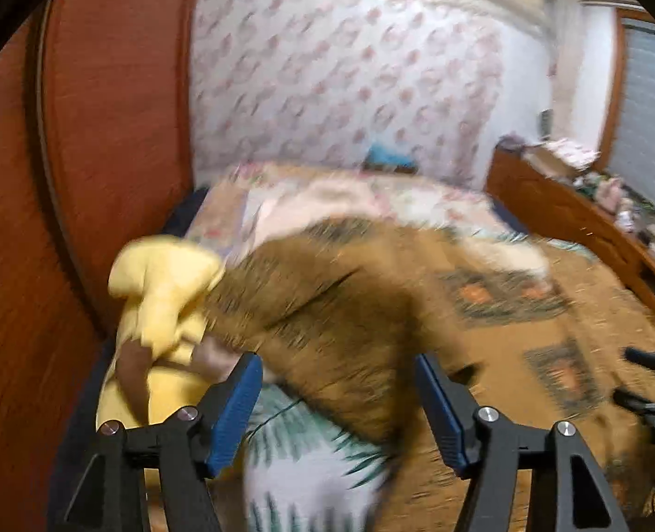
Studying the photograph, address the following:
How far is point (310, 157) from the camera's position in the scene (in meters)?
1.97

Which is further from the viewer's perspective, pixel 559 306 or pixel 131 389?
pixel 559 306

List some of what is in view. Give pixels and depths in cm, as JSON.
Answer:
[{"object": "palm-leaf sheet", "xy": [308, 486], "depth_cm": 13.6}, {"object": "cluttered wooden dresser", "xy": [578, 216], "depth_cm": 115.3}, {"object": "yellow plush toy", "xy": [159, 300], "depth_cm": 31.1}]

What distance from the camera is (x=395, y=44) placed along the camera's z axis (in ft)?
4.91

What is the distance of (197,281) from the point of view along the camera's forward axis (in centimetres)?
37.2

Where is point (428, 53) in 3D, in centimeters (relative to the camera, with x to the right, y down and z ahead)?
(68.8, -152.5, 151.7)

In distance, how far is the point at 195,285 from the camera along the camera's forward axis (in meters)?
0.36

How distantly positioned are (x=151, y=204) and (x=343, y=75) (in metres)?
1.54

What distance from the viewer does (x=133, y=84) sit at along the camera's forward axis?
0.54 m

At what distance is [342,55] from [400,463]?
2.09 meters

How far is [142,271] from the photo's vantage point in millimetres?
347

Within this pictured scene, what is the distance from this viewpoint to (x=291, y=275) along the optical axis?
22.9cm

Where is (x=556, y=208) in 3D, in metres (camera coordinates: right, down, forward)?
(1.409, -0.386, 1.331)

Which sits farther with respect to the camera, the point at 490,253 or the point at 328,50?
the point at 328,50

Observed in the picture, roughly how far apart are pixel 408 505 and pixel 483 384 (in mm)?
120

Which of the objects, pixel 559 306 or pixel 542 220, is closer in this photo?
pixel 559 306

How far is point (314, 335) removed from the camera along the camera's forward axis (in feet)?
0.67

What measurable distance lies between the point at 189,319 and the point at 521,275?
459mm
